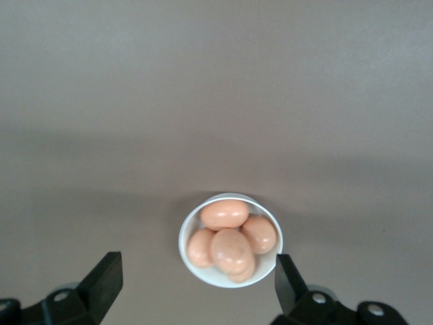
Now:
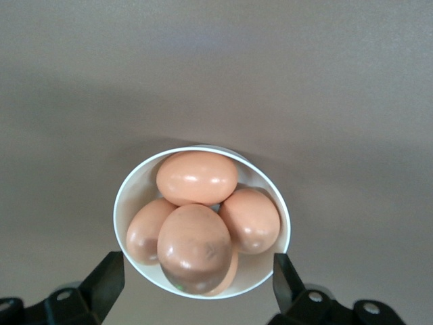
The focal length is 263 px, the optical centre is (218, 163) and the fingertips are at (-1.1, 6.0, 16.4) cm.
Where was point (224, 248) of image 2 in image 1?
[248, 250]
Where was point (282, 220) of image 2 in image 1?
[277, 232]
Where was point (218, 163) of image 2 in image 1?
[236, 203]
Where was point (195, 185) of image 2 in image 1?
[224, 218]
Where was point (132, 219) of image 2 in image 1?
[189, 242]
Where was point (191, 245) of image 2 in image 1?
[230, 250]
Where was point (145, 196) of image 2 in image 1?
[193, 228]
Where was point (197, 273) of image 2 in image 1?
[236, 265]
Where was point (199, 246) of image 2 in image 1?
[235, 250]
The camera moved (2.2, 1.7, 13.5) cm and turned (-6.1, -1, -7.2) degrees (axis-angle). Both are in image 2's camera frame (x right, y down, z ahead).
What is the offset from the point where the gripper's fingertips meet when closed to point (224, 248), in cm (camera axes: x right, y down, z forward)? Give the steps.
In image 1: (248, 250)
Lens distortion: small
With the camera's turn undone = (248, 250) rotated by (6.1, 1, 7.2) degrees = (243, 223)
Shift in y = 223 - 248 = -25 px
Pixels from centre = 223 - 163 = 60 px
Depth = (focal length · move down - pixels from centre · move ahead) / shift = (263 · 1.7 - 60 · 13.5) / (-25) = (447.1 - 810) / (-25) = -362.9 / (-25) = 14.5 cm
Right of the camera = (x - centre x) · depth / focal length = (224 - 218) · 14.5 / 263 = 0.3 cm
Down from the camera = (y - centre y) · depth / focal length = (248 - 163) · 14.5 / 263 = 4.7 cm
From the fingertips = (right, down, depth) - fingertips = (0.3, 4.7, 14.5) - (-1.1, 6.0, 16.4) = (1.4, -1.3, -1.9) cm
If I closed now, would that point be between the fingertips? maybe
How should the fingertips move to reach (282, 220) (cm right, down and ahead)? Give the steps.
In image 1: (277, 232)
Lens distortion: small, but the shift is too small to rely on once the turn is undone
Estimated depth ≈ 17.5 cm
Right of the camera = (x - centre x) · depth / focal length = (282 - 218) · 17.5 / 263 = 4.3 cm
Down from the camera = (y - centre y) · depth / focal length = (220 - 163) · 17.5 / 263 = 3.8 cm
From the fingertips = (right, down, depth) - fingertips = (4.3, 3.8, 17.5) - (-1.1, 6.0, 16.4) = (5.4, -2.2, 1.1) cm
If I closed now, would that point be between the fingertips? no
